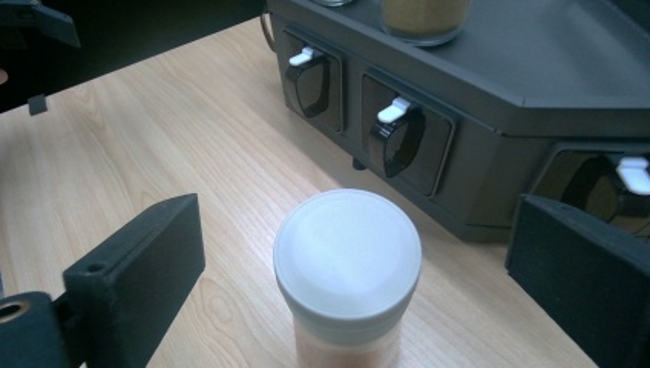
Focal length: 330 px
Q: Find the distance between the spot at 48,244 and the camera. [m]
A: 0.323
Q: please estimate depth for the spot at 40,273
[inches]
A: 11.9
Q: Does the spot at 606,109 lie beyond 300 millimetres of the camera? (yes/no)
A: no
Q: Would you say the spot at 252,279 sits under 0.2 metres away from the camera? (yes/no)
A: no
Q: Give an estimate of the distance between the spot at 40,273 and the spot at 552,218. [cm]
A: 39.2
